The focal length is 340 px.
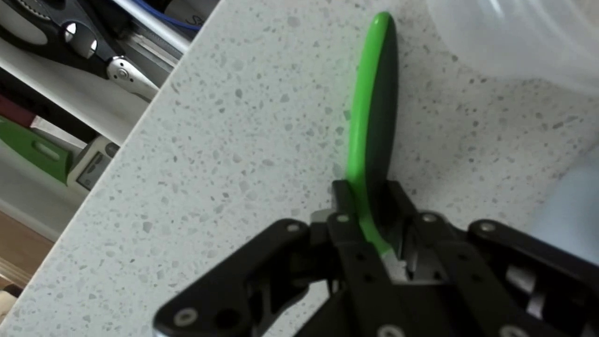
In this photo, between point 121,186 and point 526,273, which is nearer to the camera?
point 526,273

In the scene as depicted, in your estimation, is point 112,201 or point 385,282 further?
point 112,201

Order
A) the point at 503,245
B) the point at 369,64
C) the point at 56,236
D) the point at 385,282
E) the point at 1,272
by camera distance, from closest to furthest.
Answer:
the point at 385,282
the point at 503,245
the point at 369,64
the point at 1,272
the point at 56,236

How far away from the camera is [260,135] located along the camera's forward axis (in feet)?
0.54

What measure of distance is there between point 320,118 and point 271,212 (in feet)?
0.17

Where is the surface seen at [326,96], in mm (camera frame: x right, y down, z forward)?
(12, -35, 164)

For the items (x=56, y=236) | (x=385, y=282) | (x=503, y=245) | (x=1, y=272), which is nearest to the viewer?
(x=385, y=282)

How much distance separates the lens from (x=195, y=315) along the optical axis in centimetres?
8.3

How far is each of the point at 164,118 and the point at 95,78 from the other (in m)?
0.18

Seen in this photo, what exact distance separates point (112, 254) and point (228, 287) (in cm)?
10.6

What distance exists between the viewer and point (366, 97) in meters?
0.15

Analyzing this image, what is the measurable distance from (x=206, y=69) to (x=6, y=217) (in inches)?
9.02

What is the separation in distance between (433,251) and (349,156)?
6.6 cm

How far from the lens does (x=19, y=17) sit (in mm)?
277

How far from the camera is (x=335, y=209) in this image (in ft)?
0.48

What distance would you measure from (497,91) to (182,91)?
15.2cm

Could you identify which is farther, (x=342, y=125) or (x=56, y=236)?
(x=56, y=236)

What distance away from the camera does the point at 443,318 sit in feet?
0.28

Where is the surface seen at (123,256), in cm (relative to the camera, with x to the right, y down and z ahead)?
(-8.8, 4.3, 16.9)

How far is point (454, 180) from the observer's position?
0.18 metres

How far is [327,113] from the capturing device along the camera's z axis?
0.17 m

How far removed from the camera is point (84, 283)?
0.17 meters

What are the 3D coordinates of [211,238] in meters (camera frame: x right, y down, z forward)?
(-0.045, 0.034, 0.171)
